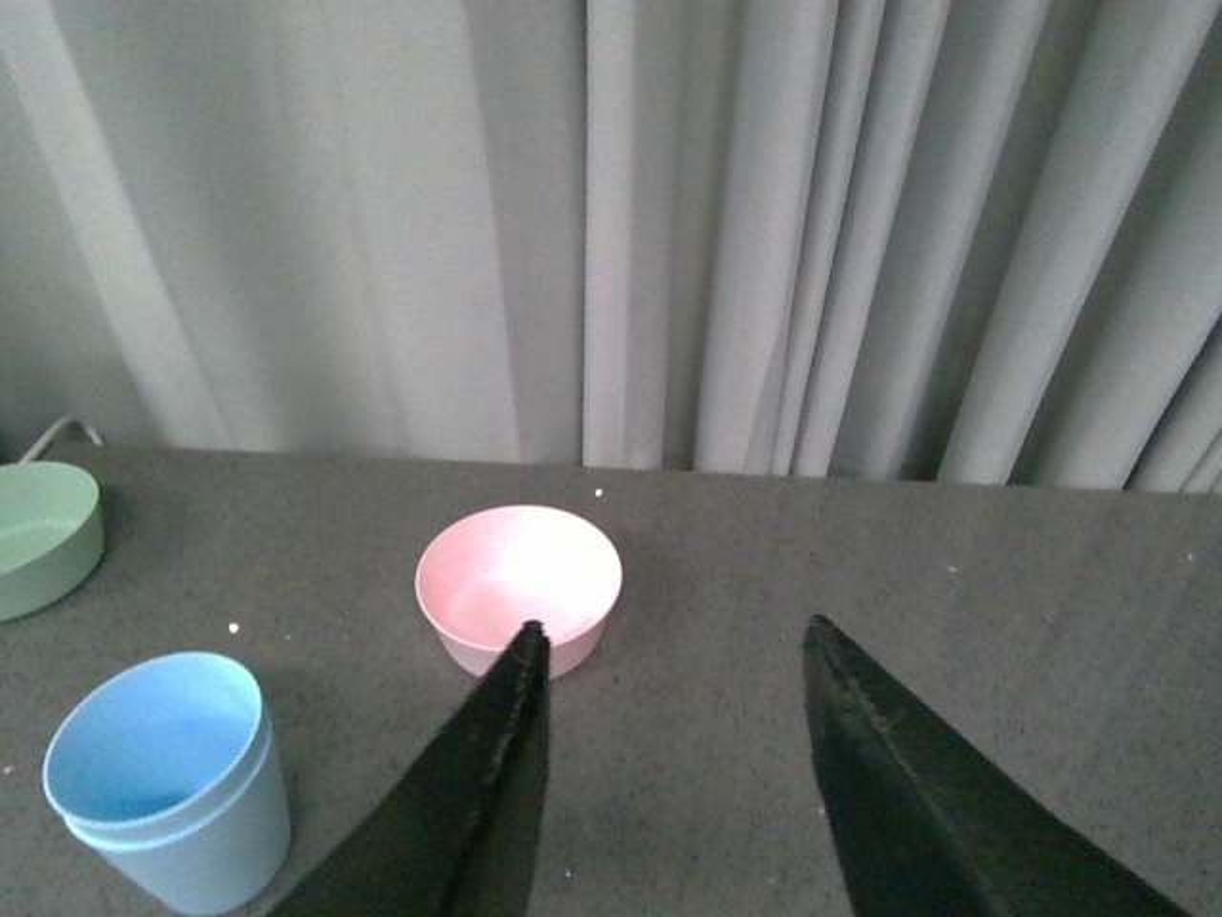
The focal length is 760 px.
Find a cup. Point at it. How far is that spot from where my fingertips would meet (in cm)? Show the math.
Where the fingertips would meet: at (671, 638), depth: about 10.0 cm
Cup: at (163, 774), depth: about 33.0 cm
Ahead = object depth - fingertip depth = 33.0 - 10.0 = 23.0 cm
Right of the fingertips: about -20.4 cm
Down from the fingertips: about 11.2 cm
Total distance = sqrt(ahead^2 + right^2 + down^2) = sqrt(23.0^2 + (-20.4)^2 + 11.2^2) = 32.7 cm
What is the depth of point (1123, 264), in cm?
52.3
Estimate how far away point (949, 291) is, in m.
0.53
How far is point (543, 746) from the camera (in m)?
0.09
